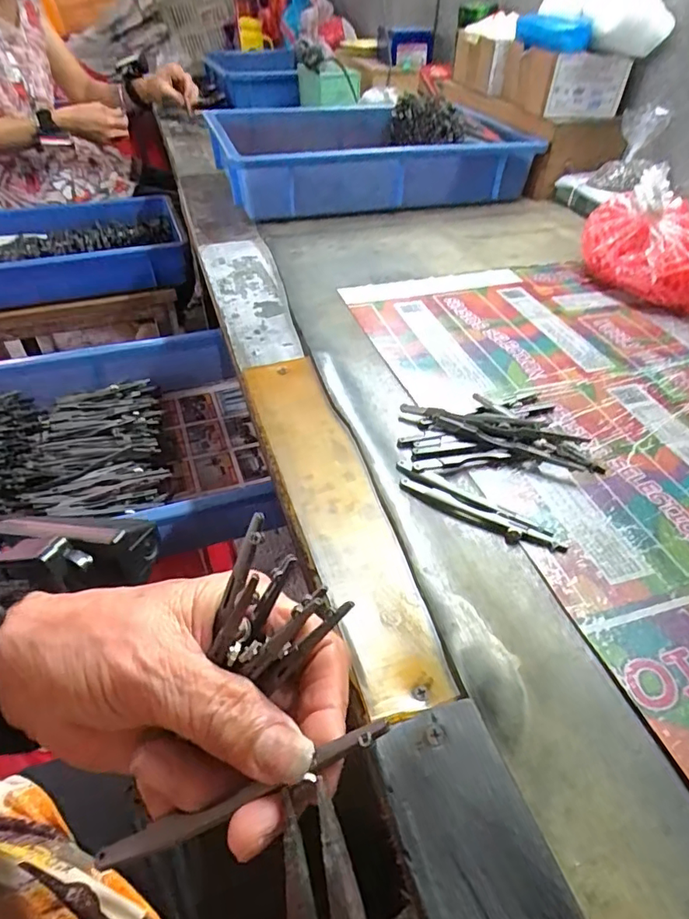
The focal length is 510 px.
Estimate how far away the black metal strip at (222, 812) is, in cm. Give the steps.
Endpoints: (96, 865), (385, 732)
True span: about 9.5 cm
Span in pixels = sqrt((385 - 96)^2 + (865 - 732)^2) = 318 px
Depth = focal length * true span / span in pixels = 510 * 9.5 / 318 = 15.2 cm
